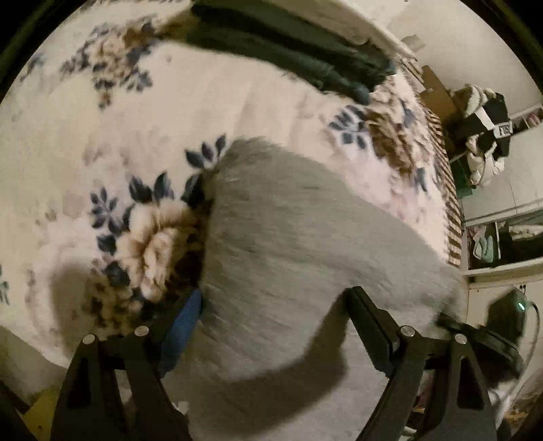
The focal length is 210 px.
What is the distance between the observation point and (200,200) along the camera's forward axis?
0.180 meters

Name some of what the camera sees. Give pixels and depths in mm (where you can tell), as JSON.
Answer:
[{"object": "small white tag", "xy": [505, 130]}, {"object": "fluffy grey pants", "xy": [288, 244], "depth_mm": 111}, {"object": "cream fleece blanket", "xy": [170, 112], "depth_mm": 161}, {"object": "dark green garment", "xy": [288, 51]}]

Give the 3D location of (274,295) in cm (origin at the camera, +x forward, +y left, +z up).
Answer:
(10.4, -0.1, -3.3)

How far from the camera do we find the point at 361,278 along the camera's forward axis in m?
0.117

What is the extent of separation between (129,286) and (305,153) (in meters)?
0.222

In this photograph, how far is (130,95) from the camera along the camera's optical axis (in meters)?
0.142

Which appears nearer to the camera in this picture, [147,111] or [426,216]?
[147,111]

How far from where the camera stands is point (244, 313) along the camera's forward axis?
0.101 metres

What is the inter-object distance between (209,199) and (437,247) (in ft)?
1.376

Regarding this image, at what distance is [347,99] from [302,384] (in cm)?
36.8

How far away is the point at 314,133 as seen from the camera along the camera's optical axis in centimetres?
22.5

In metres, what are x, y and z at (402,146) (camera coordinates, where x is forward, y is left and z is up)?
(0.306, -0.244, 0.159)

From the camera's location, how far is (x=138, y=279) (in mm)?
154

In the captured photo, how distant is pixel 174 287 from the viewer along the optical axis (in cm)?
17.0

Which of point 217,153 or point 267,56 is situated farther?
point 267,56

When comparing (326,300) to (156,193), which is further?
(156,193)

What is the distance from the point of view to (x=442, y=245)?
1.089 feet

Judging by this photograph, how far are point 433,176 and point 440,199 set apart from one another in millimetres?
55
